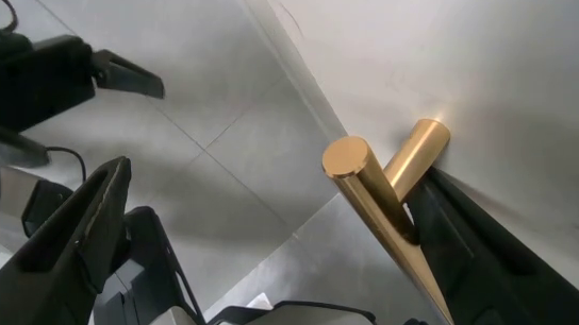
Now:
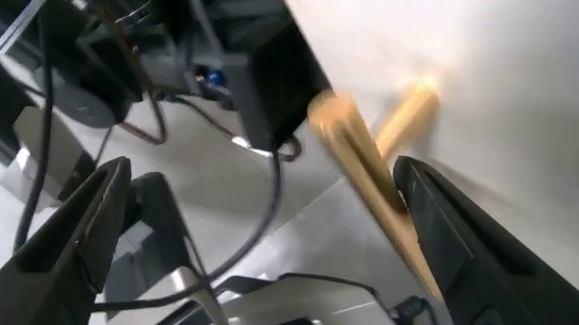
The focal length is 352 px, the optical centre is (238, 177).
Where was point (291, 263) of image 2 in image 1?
[288, 289]
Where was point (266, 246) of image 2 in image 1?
[262, 271]
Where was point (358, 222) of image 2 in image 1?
[353, 240]
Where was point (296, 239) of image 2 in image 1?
[292, 261]
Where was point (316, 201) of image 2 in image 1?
[310, 220]
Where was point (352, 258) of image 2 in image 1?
[351, 278]
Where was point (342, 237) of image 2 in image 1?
[338, 256]
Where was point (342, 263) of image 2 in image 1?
[341, 284]
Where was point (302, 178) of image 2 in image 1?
[294, 199]
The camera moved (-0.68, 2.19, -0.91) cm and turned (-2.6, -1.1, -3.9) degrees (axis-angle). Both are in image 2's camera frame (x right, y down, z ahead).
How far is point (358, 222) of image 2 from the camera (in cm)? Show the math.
Same point in image 1: (353, 240)
Lens distortion: small
Corrected for the turn = (353, 240) rotated by (2.6, 1.1, 3.9) degrees = (356, 232)
Disparity in y = 232 - 222 = 10 px
Pixels from centre = 232 - 177 = 55 px
Depth = (focal length * move down - pixels from centre * move ahead) / disparity = (352 * 2.19 - 55 * (-0.91)) / 10 = (770.88 - (-50.05)) / 10 = 820.93 / 10 = 82.1 cm
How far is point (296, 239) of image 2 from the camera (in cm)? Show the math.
Same point in image 1: (292, 261)
Lens distortion: small
Corrected for the turn = (292, 261) rotated by (2.6, 1.1, 3.9) degrees = (293, 248)
Disparity in y = 248 - 239 = 9 px, too small to triangulate
Depth by eye ≈ 90.0 cm
